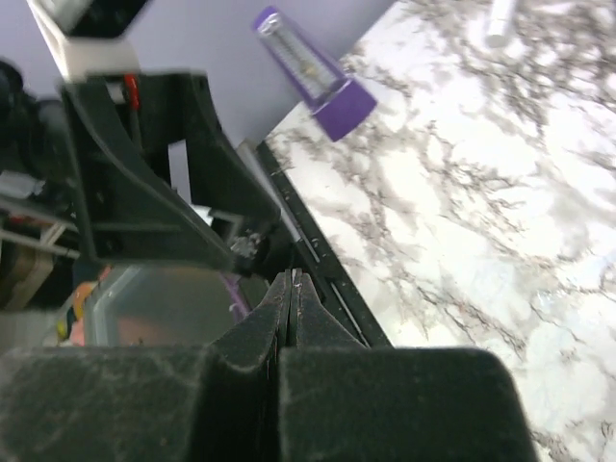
point (x=467, y=80) or point (x=507, y=402) in front:
Point (x=507, y=402)
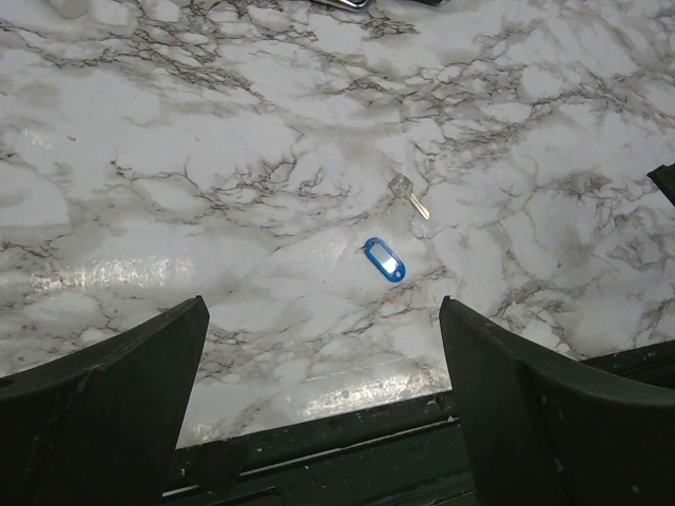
point (x=367, y=210) or point (x=83, y=417) in front:
Point (x=83, y=417)
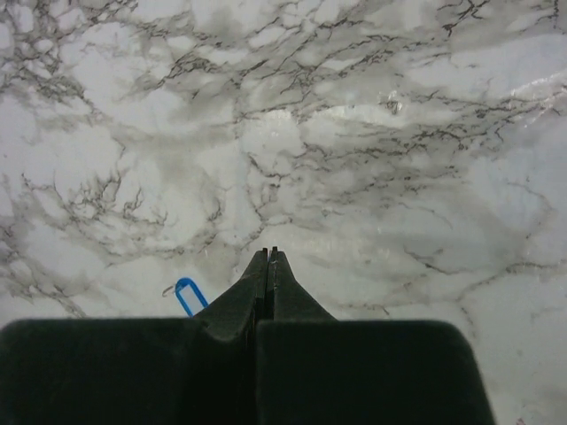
point (x=155, y=127) or point (x=511, y=349) in front:
Point (x=511, y=349)
